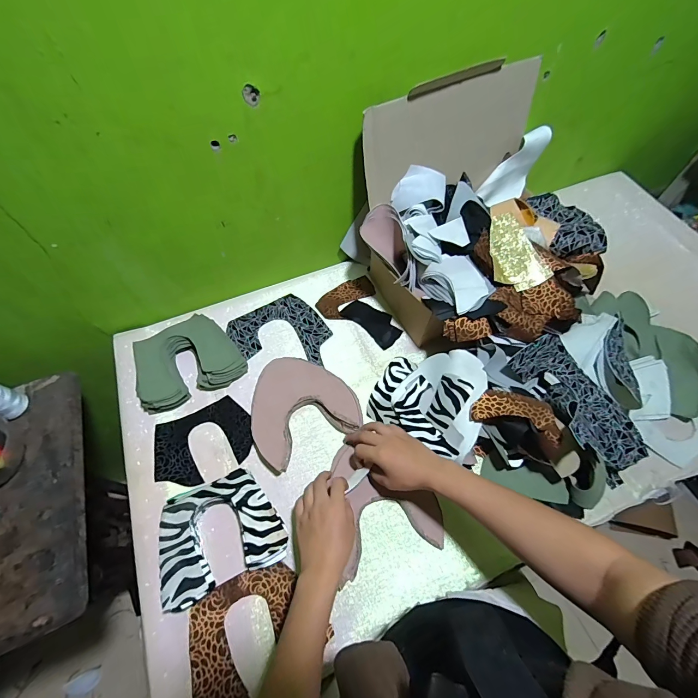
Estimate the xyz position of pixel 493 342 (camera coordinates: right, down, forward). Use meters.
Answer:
(0.221, -0.010, 0.530)

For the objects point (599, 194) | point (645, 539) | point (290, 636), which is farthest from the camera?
point (645, 539)

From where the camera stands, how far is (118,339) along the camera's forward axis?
634 millimetres

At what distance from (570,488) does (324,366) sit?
1.377ft

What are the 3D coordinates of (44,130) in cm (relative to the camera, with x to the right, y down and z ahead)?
(-33.4, -24.0, 38.1)

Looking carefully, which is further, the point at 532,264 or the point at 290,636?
the point at 532,264

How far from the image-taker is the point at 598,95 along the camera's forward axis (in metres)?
0.671

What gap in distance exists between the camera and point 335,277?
2.308ft

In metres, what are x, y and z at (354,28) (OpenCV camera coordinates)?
(0.006, -0.383, 0.414)

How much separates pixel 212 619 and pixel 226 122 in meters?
0.636

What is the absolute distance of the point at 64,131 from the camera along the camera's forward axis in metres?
0.389

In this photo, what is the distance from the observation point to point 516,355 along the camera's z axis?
0.525 m

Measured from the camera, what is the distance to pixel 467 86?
0.513 meters

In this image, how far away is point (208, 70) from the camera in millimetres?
395

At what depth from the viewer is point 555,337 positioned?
1.759 ft

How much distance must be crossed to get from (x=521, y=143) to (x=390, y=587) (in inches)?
29.25

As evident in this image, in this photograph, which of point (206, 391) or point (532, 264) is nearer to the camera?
point (532, 264)

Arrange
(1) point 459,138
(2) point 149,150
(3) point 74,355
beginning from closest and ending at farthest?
(2) point 149,150 → (1) point 459,138 → (3) point 74,355

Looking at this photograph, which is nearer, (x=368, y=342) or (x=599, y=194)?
(x=368, y=342)

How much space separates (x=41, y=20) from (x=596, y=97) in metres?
0.864

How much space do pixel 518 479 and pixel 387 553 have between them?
224 mm

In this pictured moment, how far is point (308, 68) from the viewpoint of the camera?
42.7 cm

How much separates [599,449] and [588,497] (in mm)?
84
